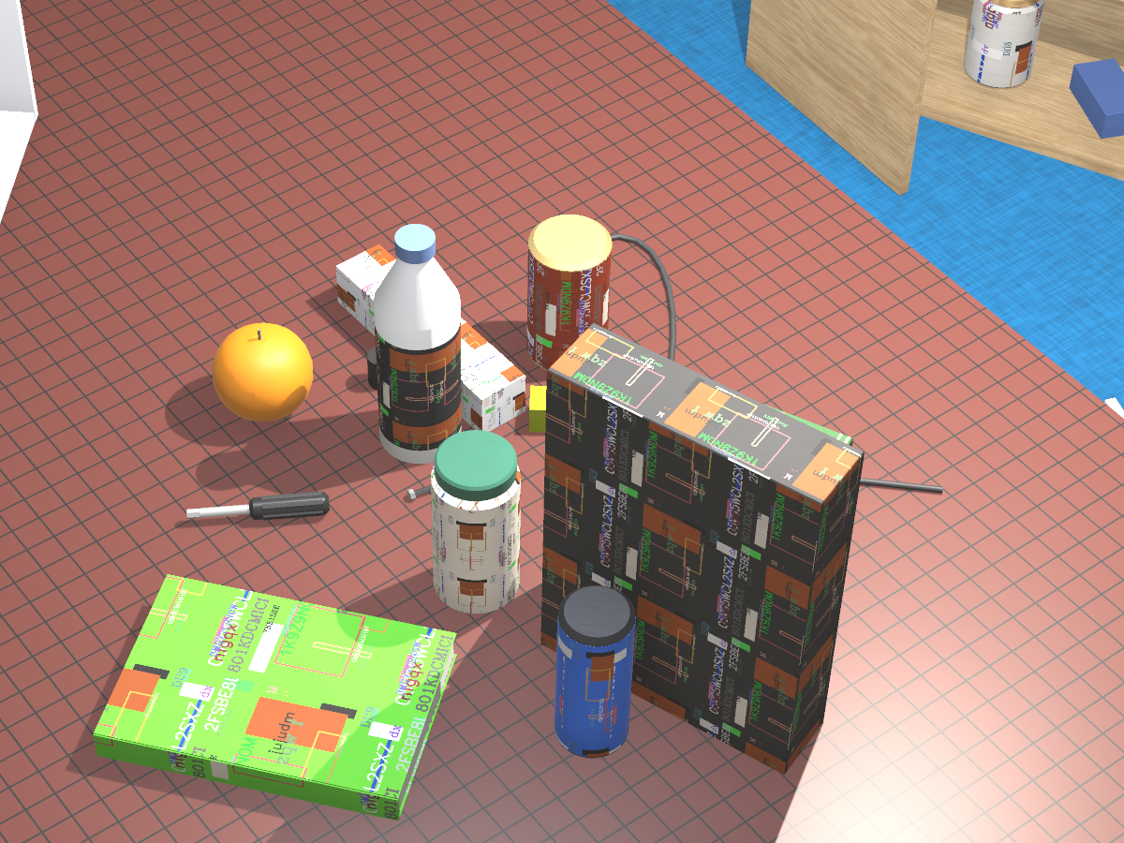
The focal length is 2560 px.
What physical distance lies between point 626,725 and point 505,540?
161mm

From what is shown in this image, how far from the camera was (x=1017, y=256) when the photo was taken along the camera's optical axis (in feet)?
10.166

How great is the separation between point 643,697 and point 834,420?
32.6cm

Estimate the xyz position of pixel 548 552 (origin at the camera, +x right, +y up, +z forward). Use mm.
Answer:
(-10, -92, 1804)

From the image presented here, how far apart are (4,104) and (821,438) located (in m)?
0.965

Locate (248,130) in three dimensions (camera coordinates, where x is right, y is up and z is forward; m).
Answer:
(-0.280, 0.260, 2.284)

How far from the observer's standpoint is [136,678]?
1822mm

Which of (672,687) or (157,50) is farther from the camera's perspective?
(157,50)

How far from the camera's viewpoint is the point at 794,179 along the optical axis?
2.252 meters

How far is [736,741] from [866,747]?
3.71 inches

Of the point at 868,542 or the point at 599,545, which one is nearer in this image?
the point at 599,545

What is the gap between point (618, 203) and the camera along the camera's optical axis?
222.5 centimetres

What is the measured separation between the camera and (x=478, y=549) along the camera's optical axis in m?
1.842

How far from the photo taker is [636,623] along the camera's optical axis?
1.795 m

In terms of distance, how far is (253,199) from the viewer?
2.220 m

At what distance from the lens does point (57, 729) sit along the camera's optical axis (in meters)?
1.821
